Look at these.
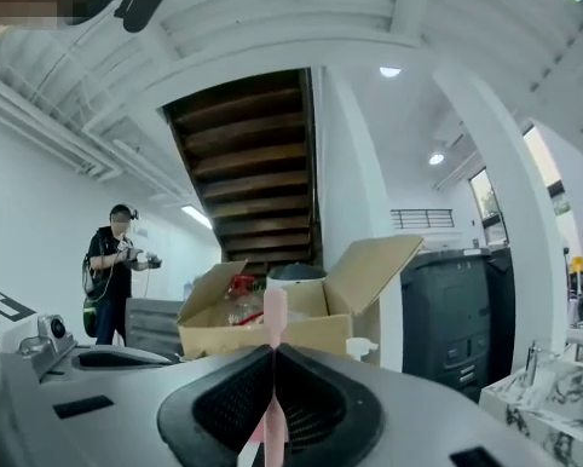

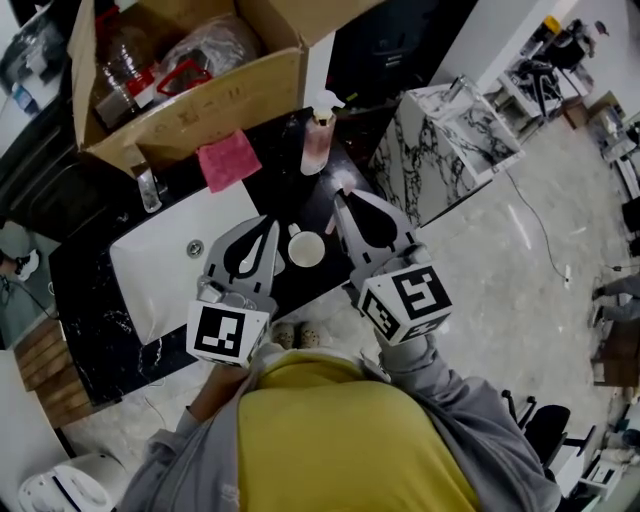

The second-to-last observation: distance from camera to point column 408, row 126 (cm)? Depth: 427 cm.
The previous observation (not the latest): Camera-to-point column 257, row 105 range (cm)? Point column 257, row 105 sits about 140 cm away.
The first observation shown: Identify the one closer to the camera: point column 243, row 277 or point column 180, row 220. Going with point column 243, row 277.
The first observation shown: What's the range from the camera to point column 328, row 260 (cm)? Roughly 203 cm.
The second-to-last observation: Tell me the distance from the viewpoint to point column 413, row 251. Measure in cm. Roughly 41 cm from the viewpoint.
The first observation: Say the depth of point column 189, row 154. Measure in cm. It's roughly 163 cm from the lens.
